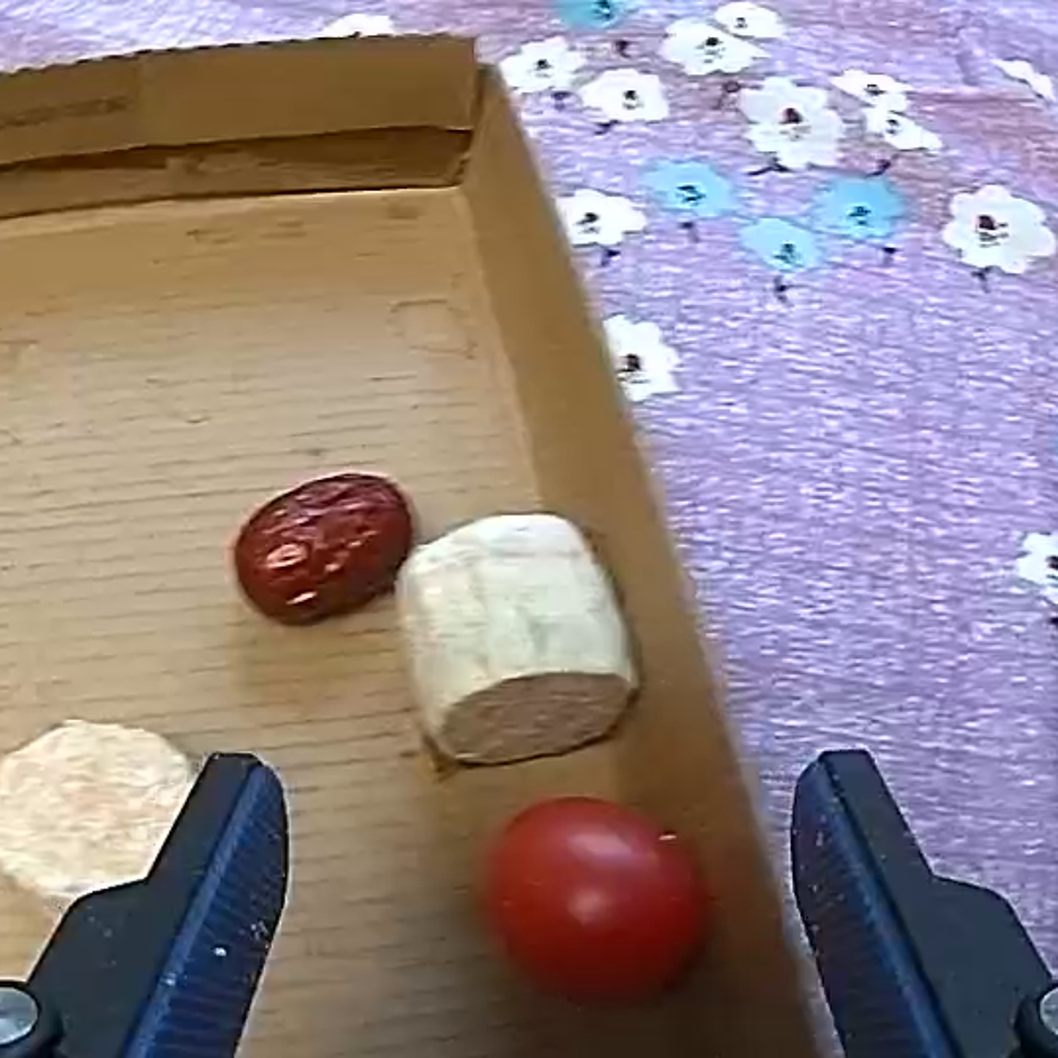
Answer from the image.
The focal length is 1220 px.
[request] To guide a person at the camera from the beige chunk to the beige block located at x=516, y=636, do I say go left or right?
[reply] right
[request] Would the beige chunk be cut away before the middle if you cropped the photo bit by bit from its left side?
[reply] yes
